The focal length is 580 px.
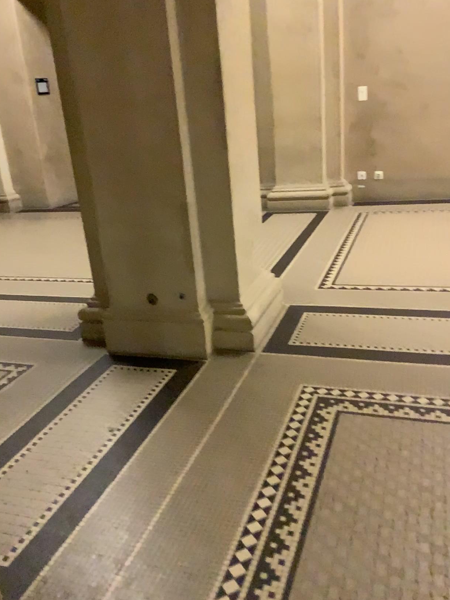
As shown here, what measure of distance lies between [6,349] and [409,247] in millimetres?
3100

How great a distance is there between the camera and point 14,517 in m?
2.04

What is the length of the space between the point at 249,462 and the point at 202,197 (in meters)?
1.42

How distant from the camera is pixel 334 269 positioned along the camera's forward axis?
432cm

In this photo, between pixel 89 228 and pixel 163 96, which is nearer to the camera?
pixel 163 96

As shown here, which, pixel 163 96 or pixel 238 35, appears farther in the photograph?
pixel 238 35

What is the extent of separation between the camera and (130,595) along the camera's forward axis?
66.6 inches

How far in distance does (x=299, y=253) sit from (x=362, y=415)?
2479 mm

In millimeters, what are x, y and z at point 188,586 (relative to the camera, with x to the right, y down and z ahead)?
(-106, 836, 1708)

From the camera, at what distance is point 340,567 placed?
173cm

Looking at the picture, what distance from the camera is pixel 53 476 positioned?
7.40 feet

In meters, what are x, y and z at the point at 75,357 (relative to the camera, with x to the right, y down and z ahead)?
(-0.85, 0.33, 3.32)

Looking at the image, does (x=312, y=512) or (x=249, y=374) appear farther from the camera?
(x=249, y=374)

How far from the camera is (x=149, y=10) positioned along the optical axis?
8.61ft

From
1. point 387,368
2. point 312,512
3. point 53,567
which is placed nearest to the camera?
point 53,567

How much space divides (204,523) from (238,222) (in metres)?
1.66

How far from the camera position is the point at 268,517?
1949 mm

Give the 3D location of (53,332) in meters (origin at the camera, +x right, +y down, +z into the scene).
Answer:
(-1.09, 0.21, 3.70)

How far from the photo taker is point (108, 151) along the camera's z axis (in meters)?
2.95

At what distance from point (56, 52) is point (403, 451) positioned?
8.67 ft

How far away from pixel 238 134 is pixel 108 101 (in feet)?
2.22

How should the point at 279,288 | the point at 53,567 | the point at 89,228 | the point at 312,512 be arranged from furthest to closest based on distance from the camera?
the point at 279,288 → the point at 89,228 → the point at 312,512 → the point at 53,567

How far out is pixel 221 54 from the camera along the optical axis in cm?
290
